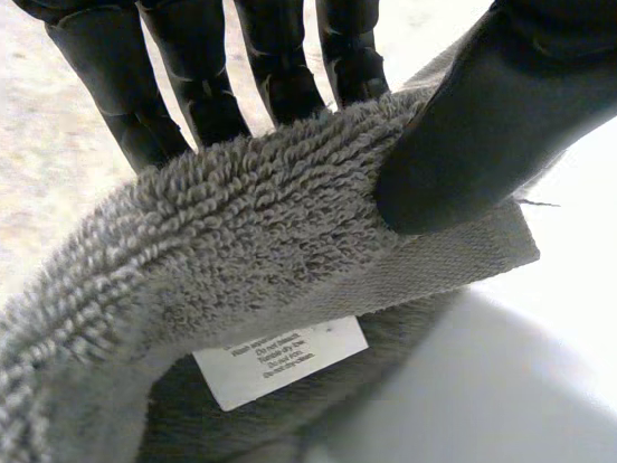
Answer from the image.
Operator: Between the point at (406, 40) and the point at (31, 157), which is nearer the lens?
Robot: the point at (31, 157)
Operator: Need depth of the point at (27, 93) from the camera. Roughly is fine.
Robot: 59 centimetres
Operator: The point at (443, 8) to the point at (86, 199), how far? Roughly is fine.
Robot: 70 centimetres
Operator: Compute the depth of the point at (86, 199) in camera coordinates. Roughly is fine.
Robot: 63 centimetres
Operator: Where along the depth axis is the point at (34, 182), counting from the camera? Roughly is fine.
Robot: 60 centimetres
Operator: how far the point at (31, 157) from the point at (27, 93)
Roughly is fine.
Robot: 8 centimetres
